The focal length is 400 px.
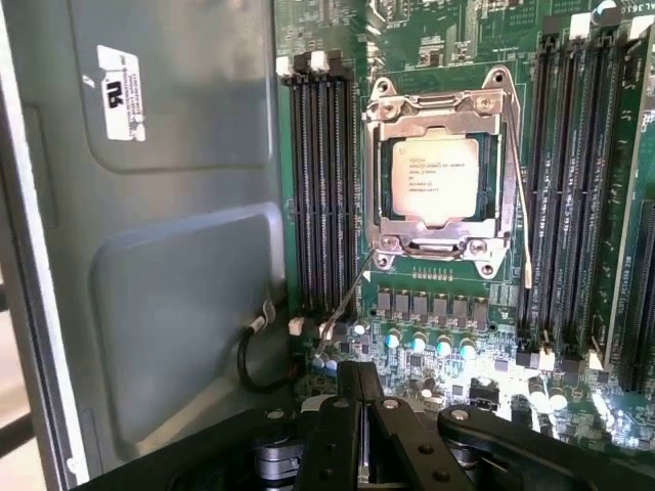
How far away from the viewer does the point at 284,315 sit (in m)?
0.263

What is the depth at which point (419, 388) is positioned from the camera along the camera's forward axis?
0.793 feet

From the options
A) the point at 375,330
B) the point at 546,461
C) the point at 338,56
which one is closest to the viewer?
the point at 546,461

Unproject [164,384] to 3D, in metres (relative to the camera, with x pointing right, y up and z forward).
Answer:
(-0.070, -0.058, 0.173)

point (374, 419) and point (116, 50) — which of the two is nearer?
point (374, 419)

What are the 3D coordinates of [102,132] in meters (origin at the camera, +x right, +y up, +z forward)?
(-0.076, 0.040, 0.136)

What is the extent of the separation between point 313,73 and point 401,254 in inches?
4.21

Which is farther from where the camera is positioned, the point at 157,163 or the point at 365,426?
the point at 157,163

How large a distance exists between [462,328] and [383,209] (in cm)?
7.9

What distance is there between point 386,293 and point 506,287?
0.064 metres

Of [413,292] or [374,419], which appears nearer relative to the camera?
[374,419]

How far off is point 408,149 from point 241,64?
0.097 m

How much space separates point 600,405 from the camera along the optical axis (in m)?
0.204

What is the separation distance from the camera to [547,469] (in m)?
0.079

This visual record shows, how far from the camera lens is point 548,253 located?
0.644ft

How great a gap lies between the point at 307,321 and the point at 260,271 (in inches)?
1.65

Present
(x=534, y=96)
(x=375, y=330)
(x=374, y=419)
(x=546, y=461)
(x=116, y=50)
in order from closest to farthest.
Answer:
(x=546, y=461) < (x=374, y=419) < (x=116, y=50) < (x=534, y=96) < (x=375, y=330)

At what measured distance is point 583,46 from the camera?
0.166 meters

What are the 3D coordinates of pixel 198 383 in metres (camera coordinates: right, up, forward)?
(-0.063, -0.065, 0.196)

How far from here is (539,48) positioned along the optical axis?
178mm

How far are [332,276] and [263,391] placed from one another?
0.260ft

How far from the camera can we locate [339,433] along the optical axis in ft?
0.296

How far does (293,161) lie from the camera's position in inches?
9.32
